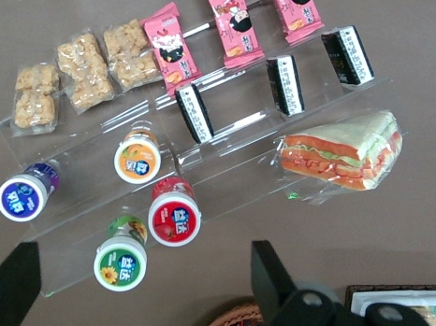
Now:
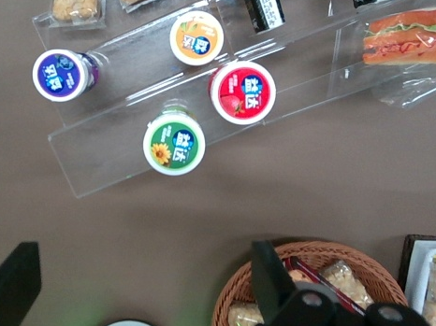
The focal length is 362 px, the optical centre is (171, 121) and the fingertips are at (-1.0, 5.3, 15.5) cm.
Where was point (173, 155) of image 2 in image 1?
[119, 275]
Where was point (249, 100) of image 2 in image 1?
[179, 227]
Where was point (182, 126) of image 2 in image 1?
[125, 252]
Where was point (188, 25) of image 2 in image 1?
[129, 151]
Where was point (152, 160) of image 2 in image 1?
[102, 280]
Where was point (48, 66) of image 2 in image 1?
[10, 193]
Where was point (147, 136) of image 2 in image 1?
[97, 261]
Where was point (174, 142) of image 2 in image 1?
[120, 264]
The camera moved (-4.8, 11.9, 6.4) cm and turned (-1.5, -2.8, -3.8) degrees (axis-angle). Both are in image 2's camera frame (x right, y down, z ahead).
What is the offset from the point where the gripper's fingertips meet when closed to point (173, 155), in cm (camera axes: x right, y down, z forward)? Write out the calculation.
In image 1: (119, 275)
Lens distortion: small
Without the rotation = (119, 275) rotated by (1.5, 2.8, 3.8) degrees = (128, 260)
Parallax in y = 260 - 155 = 105 px
Pixels from centre = 260 - 121 = 139 px
Depth = (focal length * move down - pixels from centre * move ahead) / parallax = (362 * 11.9 - 139 * 6.4) / 105 = (4307.8 - 889.6) / 105 = 3418.2 / 105 = 32.6 cm
Right of the camera = (x - centre x) * depth / focal length = (173 - 171) * 32.6 / 362 = 0.2 cm
Down from the camera = (y - centre y) * depth / focal length = (155 - 121) * 32.6 / 362 = 3.1 cm
From the fingertips = (right, down, depth) - fingertips = (0.2, 3.1, 32.6) - (-1.0, 5.3, 15.5) = (1.2, -2.2, 17.1) cm
If I closed now, would that point be between the fingertips? no
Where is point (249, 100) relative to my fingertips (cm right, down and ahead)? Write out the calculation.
In image 1: (179, 227)
Lens distortion: small
Without the rotation = (179, 227) rotated by (1.5, 2.8, 3.8) degrees = (190, 218)
Parallax in y = 218 - 100 = 118 px
Pixels from centre = 218 - 121 = 97 px
Depth = (focal length * move down - pixels from centre * move ahead) / parallax = (362 * 11.9 - 97 * 6.4) / 118 = (4307.8 - 620.8) / 118 = 3687 / 118 = 31.2 cm
Right of the camera = (x - centre x) * depth / focal length = (249 - 171) * 31.2 / 362 = 6.7 cm
Down from the camera = (y - centre y) * depth / focal length = (100 - 121) * 31.2 / 362 = -1.8 cm
From the fingertips = (right, down, depth) - fingertips = (6.7, -1.8, 31.2) - (-1.0, 5.3, 15.5) = (7.7, -7.1, 15.7) cm
If I closed now, would that point be between the fingertips? no
